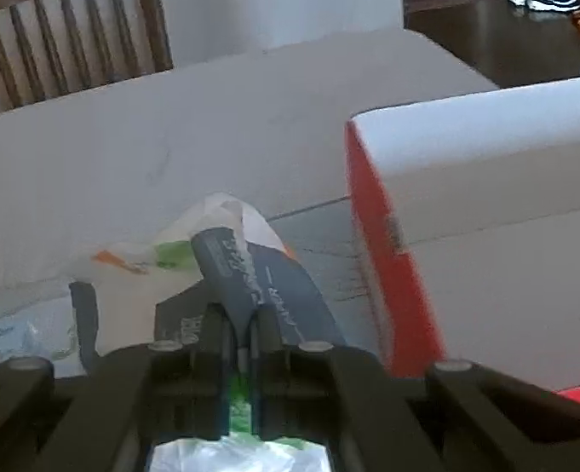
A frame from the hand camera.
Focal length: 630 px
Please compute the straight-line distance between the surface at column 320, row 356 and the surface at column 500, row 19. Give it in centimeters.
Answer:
roughly 270.7 centimeters
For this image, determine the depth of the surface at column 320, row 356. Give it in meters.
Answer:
roughly 0.102 meters
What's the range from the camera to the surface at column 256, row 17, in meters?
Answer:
roughly 1.353 meters
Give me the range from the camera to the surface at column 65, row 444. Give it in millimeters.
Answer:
roughly 68 millimeters
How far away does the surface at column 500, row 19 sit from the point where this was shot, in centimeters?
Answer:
roughly 248.3 centimeters
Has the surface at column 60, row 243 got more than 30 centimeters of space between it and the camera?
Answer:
yes
